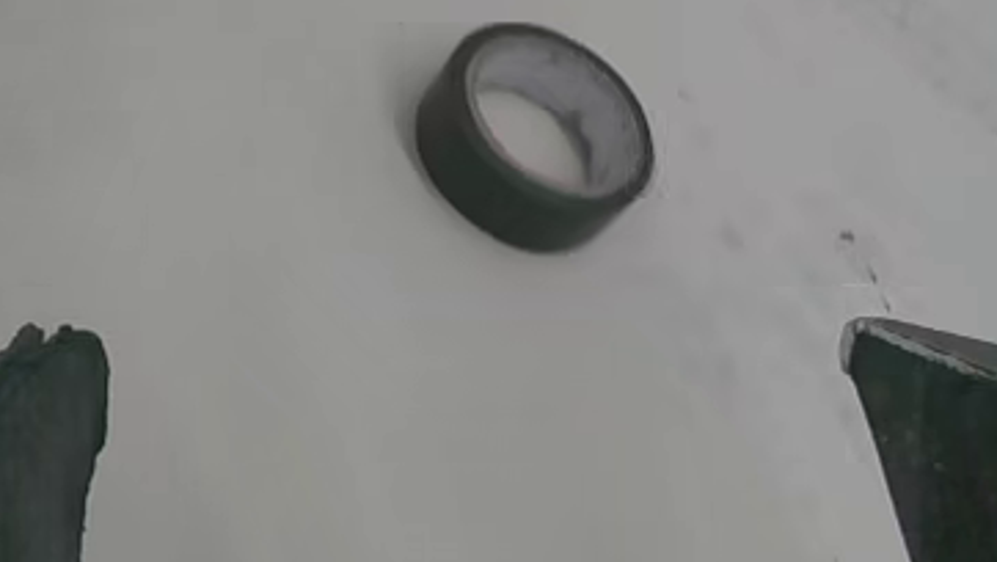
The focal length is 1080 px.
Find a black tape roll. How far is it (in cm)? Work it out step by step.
Pixel: (543, 64)
Opposite edges: (445, 67), (621, 208)
Size in pixels = sqrt((621 - 445)^2 + (208 - 67)^2) = 226 px
Physical size ≈ 4.6 cm
Depth = focal length * physical size / size in pixels = 1080 * 4.6 / 226 = 22.0 cm
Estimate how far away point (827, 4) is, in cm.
33.2
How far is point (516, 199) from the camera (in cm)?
21.5
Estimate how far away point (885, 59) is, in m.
0.331
